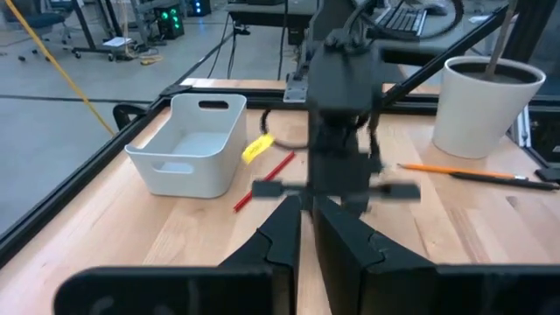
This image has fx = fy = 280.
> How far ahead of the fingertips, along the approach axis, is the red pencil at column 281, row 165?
About 348 mm.
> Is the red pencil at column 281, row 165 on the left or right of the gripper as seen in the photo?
Left, judging by the image.
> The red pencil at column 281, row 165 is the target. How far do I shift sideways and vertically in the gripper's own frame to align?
You'd move 13 mm left and 116 mm down.
